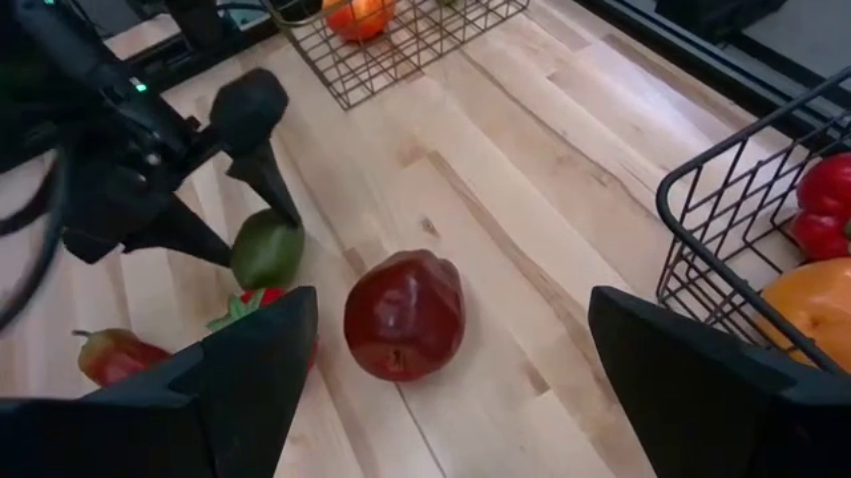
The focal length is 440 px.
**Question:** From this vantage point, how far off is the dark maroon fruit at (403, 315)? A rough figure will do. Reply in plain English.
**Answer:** Looking through the camera, the dark maroon fruit at (403, 315) is about 25 cm away.

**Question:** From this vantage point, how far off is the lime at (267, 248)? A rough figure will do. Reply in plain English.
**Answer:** Looking through the camera, the lime at (267, 248) is about 33 cm away.

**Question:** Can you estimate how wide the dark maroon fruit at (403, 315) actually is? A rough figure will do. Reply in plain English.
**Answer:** In reality, the dark maroon fruit at (403, 315) is 7 cm wide.

